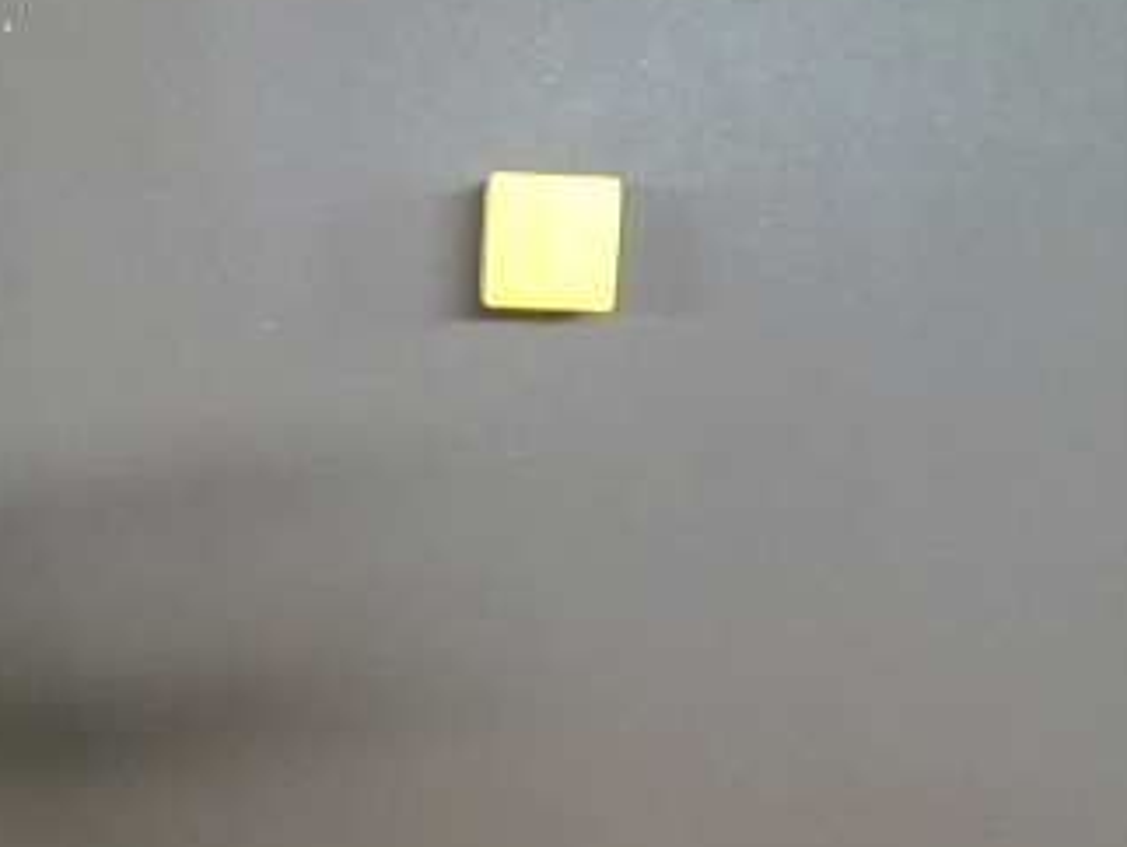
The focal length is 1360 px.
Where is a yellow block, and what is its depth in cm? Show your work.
Pixel: (551, 222)
Edge pixels: (484, 239), (617, 246)
Apparent size = √((617 - 484)² + (246 - 239)²) = 133 px
Actual size ≈ 5.0 cm
Depth = focal length × actual size / apparent size = 1360 × 5.0 / 133 = 51.1 cm
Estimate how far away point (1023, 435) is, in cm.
57.3
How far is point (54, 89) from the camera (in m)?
0.544
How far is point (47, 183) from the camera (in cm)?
55.3
